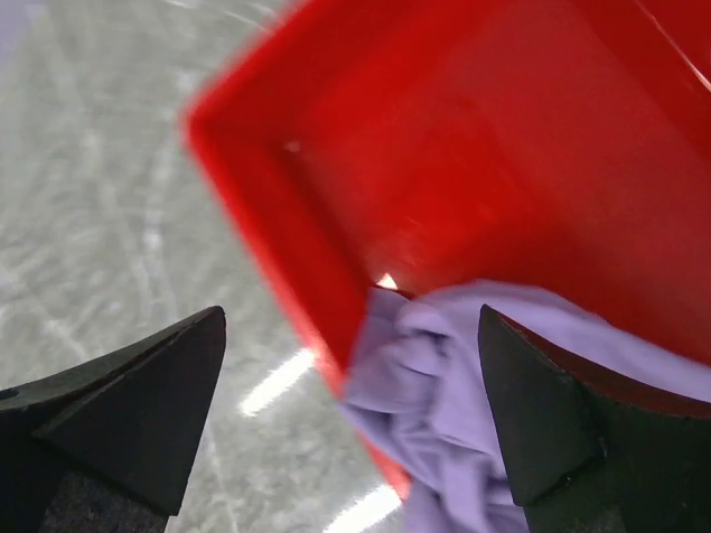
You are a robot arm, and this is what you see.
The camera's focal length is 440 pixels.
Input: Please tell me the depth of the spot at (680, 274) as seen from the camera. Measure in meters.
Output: about 0.256 meters
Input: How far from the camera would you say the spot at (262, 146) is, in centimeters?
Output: about 32.9 centimeters
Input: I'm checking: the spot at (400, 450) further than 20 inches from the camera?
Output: no
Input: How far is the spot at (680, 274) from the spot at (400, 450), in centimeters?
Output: about 19.5 centimeters
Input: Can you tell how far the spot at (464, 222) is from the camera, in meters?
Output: about 0.298 meters
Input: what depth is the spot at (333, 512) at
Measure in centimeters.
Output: about 34.0 centimeters
